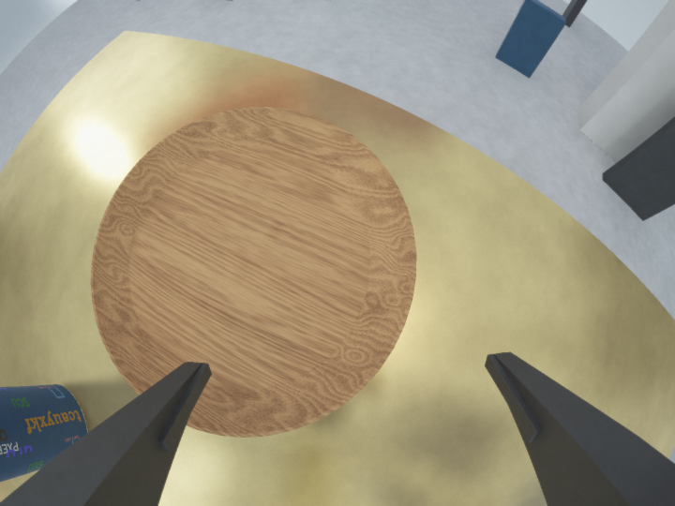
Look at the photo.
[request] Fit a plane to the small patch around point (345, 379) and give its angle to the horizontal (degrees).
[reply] 36
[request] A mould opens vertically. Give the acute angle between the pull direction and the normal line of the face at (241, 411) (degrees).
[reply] 33
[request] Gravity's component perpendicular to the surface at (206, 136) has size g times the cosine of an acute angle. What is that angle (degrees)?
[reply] 34
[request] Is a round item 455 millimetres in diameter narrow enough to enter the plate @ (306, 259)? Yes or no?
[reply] No.
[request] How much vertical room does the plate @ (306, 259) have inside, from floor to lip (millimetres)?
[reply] 18
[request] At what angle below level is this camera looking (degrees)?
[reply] 73
